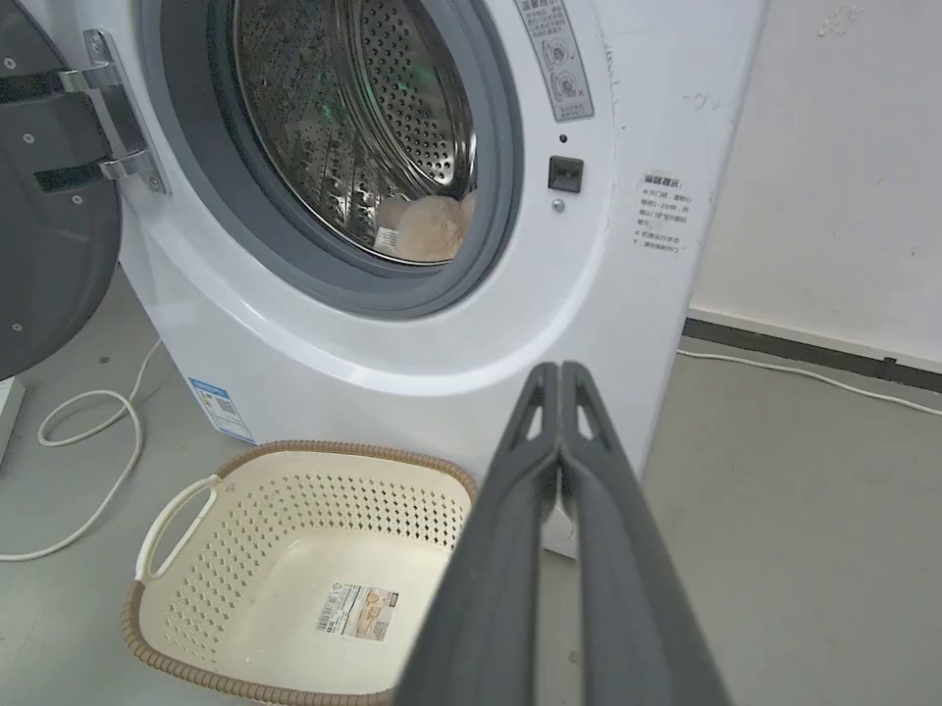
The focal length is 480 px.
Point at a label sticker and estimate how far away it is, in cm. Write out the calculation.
Pixel: (356, 614)
Endpoints: (323, 603), (391, 618)
Span in the image = sqrt((391 - 323)^2 + (618 - 603)^2) = 70 px
Real span ≈ 8.2 cm
Distance = focal length * real span / span in the image = 480 * 8.2 / 70 = 56.2 cm
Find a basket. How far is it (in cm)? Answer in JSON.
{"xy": [278, 609], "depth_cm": 54.4}
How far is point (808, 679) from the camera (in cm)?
51.0
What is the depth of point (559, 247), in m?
0.350
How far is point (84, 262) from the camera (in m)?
0.436
